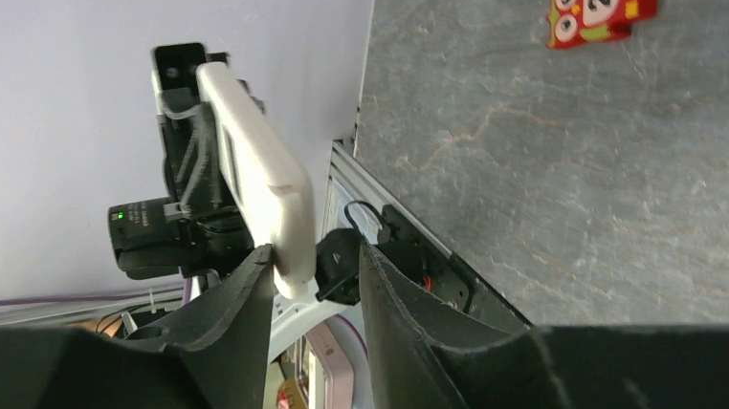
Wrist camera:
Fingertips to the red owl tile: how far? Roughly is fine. 11in.
